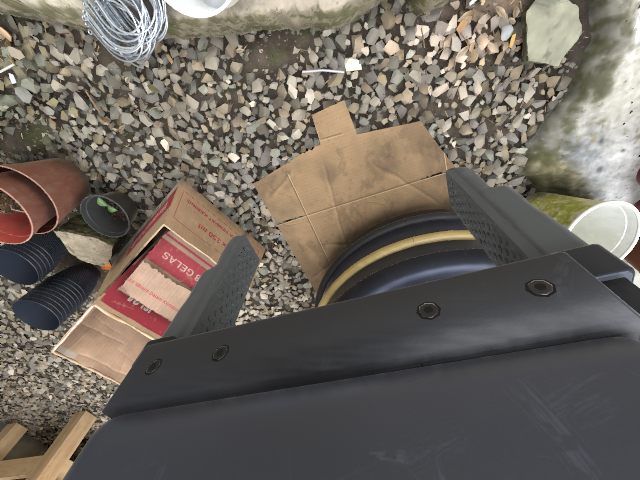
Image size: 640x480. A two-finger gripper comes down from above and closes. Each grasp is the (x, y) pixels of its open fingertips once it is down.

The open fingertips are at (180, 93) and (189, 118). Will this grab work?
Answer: Yes

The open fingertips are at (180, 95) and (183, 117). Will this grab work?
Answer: Yes

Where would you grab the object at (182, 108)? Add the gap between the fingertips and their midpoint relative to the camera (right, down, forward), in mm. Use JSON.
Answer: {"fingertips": [[177, 94], [186, 117]], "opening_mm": 43, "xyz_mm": [-286, -278, 586]}

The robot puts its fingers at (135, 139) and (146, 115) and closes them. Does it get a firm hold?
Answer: No

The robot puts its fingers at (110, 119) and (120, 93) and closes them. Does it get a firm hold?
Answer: No

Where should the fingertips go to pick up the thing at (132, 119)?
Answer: [[123, 129], [136, 106]]

